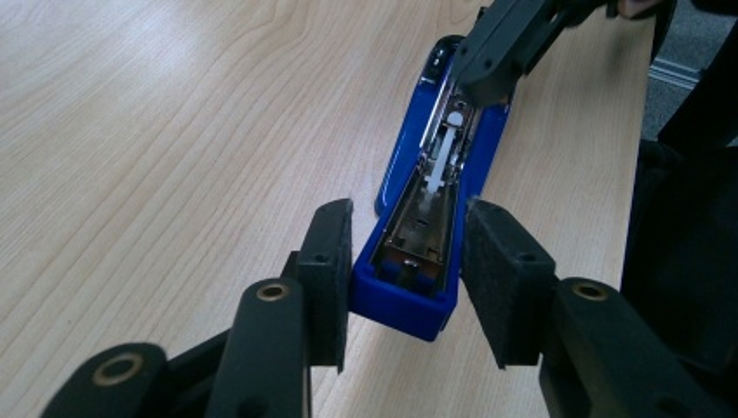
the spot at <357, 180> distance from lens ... 20.7 centimeters
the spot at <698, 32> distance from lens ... 128.3 centimeters
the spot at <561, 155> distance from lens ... 21.9 centimeters
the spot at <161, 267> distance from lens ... 18.2 centimeters
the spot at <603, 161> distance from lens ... 21.8 centimeters
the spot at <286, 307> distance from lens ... 6.6 centimeters
